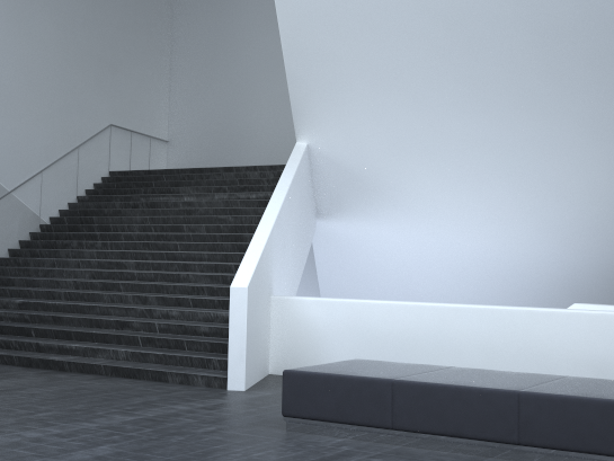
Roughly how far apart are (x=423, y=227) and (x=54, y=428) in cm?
1007

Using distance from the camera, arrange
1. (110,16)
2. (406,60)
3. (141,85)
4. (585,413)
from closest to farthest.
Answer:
1. (585,413)
2. (406,60)
3. (110,16)
4. (141,85)

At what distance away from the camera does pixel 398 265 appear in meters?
19.7

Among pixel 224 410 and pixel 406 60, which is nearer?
pixel 224 410

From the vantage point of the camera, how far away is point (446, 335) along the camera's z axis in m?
12.8

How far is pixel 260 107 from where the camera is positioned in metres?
25.0

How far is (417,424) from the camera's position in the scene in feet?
29.1

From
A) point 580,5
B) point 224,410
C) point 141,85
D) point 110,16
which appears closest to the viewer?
point 224,410

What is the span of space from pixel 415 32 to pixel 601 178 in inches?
137

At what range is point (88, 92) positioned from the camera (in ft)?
72.7

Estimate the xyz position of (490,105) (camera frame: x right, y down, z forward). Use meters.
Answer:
(2.71, -1.85, 14.72)

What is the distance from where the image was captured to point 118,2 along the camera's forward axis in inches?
925

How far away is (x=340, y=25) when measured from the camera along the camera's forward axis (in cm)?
1508

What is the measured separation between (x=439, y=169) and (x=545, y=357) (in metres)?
5.14

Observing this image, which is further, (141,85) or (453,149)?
(141,85)

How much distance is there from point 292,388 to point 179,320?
5486 millimetres

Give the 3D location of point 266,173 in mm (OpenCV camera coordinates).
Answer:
(-835, -1184, 20496)

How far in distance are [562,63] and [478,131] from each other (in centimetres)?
226

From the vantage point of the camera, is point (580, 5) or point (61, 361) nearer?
point (580, 5)

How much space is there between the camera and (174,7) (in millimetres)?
26604

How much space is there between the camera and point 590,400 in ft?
26.6

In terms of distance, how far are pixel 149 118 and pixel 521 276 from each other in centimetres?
1147

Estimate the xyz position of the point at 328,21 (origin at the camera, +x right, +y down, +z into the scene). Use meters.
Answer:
(0.33, -3.20, 15.18)
